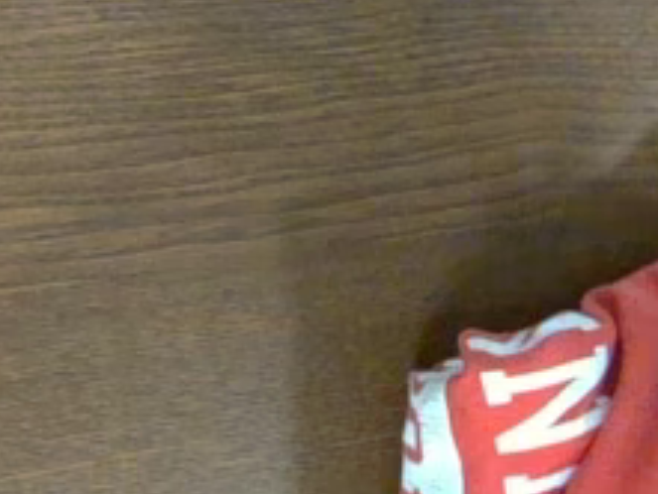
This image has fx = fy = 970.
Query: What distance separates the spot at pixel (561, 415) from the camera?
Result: ~29.2 centimetres.
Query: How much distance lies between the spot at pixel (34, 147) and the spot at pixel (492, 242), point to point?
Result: ~14.7 centimetres.
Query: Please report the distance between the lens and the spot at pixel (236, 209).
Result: ~29.0 centimetres.
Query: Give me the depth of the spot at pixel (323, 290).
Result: ~30.0 centimetres.
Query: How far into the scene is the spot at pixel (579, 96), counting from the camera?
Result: ~33.3 centimetres.
